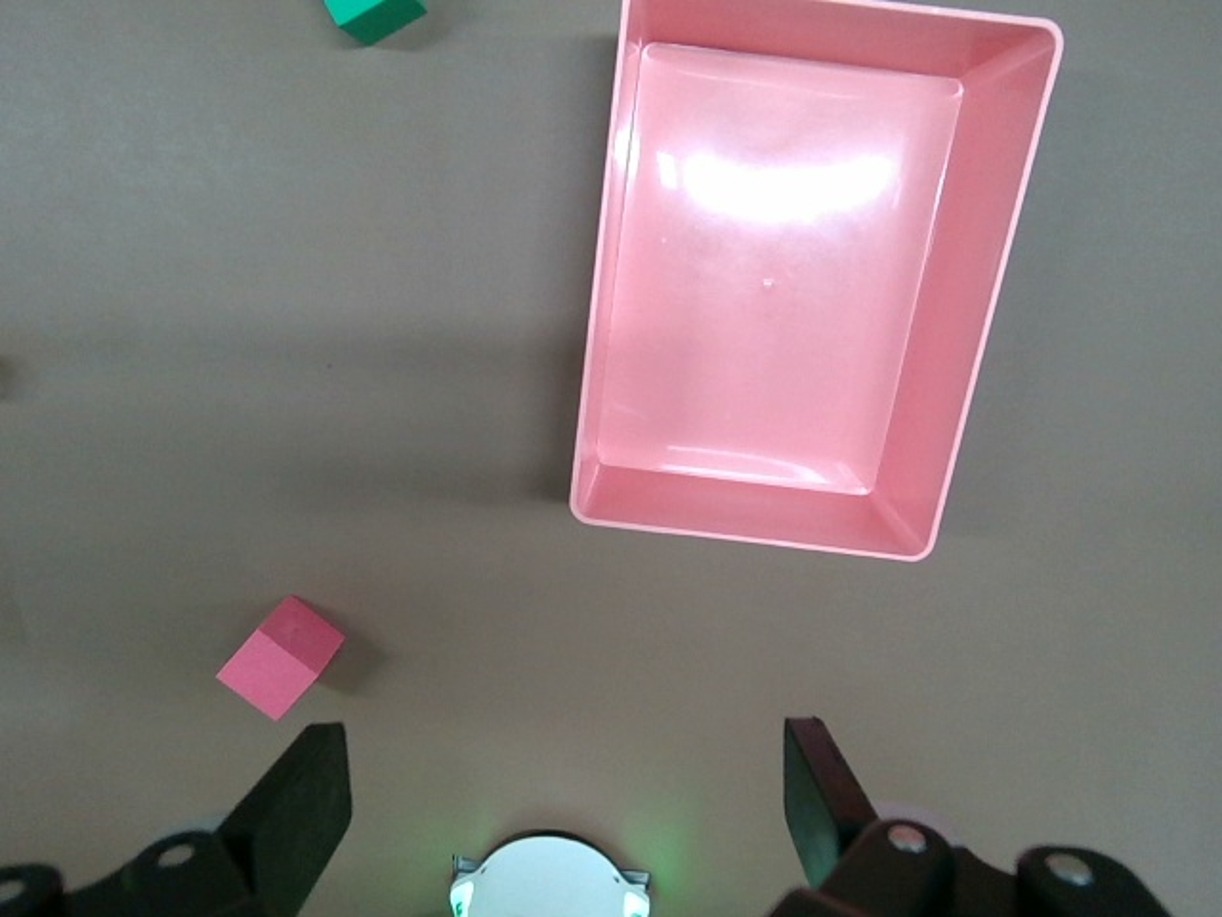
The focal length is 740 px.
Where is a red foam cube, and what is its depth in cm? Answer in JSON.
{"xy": [287, 654], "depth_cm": 57.4}
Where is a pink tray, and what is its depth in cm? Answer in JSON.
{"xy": [821, 157], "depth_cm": 50.5}
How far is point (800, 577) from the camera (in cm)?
60.0
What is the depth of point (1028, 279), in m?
0.525
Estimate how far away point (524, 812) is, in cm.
68.0
